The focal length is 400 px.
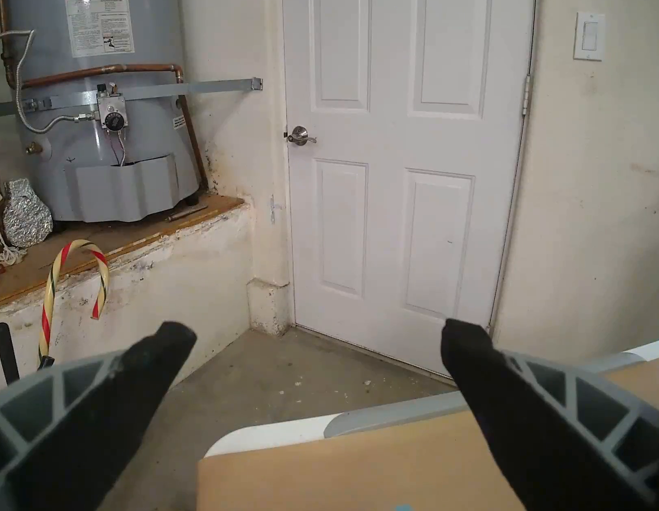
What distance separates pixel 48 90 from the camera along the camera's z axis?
3.502 feet

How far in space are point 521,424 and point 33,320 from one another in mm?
1192

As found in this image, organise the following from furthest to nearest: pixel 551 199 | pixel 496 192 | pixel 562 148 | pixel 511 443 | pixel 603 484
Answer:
pixel 496 192
pixel 551 199
pixel 562 148
pixel 511 443
pixel 603 484

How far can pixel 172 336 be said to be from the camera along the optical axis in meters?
0.099

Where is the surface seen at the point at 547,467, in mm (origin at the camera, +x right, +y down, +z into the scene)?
(41, 40, 71)

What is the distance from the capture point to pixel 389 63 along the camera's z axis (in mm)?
1166

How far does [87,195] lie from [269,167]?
25.74 inches

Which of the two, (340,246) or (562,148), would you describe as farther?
(340,246)

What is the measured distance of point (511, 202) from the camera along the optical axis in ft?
3.703

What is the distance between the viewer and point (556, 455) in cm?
6.8

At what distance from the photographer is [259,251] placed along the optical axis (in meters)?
1.690

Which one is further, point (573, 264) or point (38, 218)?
point (38, 218)

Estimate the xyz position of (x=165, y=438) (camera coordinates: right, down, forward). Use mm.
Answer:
(-526, 594, 1223)

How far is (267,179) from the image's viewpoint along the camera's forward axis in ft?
5.058

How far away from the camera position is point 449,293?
135.4 cm

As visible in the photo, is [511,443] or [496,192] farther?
[496,192]

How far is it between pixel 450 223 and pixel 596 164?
1.450 ft

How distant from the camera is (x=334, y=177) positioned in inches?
55.75

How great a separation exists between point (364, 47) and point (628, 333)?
3.796 ft

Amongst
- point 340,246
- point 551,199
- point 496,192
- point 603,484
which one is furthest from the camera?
point 340,246

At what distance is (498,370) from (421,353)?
1509 mm

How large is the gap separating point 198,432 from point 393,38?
138.4cm

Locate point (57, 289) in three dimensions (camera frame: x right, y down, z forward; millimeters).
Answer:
(-729, 97, 985)
